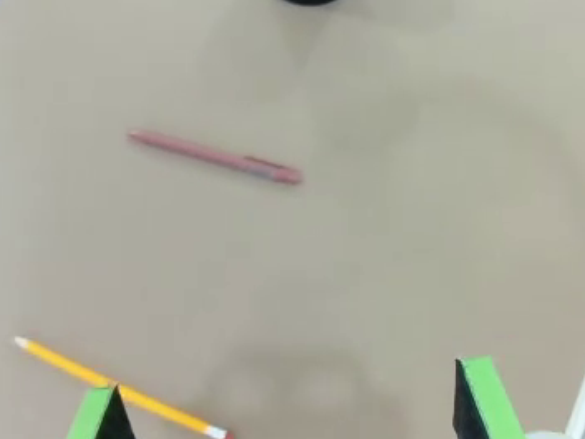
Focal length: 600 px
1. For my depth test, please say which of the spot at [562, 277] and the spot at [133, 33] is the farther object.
spot at [133, 33]
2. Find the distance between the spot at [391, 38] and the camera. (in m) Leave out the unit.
0.481
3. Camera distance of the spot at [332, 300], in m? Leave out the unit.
0.433
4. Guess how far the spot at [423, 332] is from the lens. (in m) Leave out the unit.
0.424
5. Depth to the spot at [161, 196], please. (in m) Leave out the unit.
0.457
